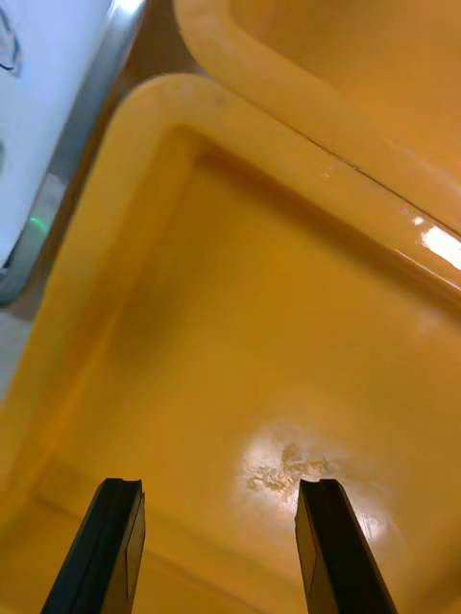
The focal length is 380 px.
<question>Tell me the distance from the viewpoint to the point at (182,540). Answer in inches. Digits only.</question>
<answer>10.8</answer>
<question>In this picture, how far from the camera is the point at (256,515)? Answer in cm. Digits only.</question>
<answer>25.8</answer>
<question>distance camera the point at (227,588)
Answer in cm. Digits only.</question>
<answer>28.6</answer>
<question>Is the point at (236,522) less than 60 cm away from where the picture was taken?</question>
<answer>yep</answer>
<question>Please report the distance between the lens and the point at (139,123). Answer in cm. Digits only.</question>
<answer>12.1</answer>
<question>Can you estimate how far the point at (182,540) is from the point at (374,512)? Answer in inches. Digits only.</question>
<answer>5.3</answer>
